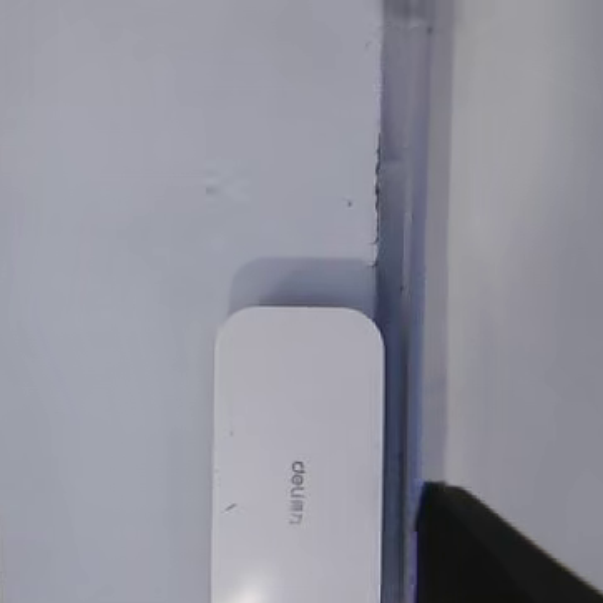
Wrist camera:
To grasp the eraser near 298,485, the jaws have to slide right.
The straight-line distance between the gripper tips and the blackboard near 9,250 is 9 in.
Projected onto the approach axis, the distance from the fingertips to the eraser near 298,485 comes to 6 in.
